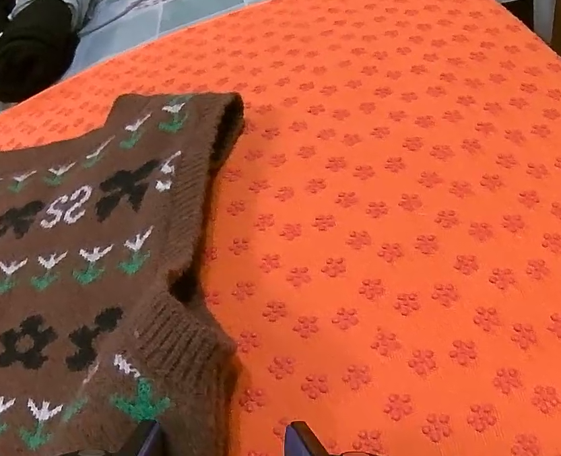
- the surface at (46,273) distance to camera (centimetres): 28.2
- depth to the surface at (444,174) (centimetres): 26.2
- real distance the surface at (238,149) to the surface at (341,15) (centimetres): 18.3
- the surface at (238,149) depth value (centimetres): 32.4
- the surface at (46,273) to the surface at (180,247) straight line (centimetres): 9.4
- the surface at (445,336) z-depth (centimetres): 20.3
